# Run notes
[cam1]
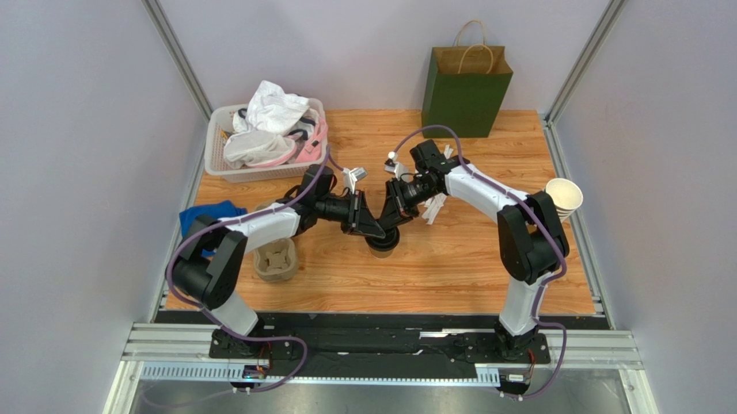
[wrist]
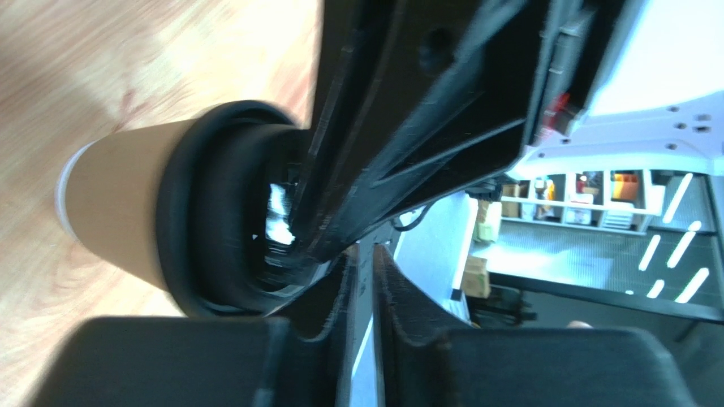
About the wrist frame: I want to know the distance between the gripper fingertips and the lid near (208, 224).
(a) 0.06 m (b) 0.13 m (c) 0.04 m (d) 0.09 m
a
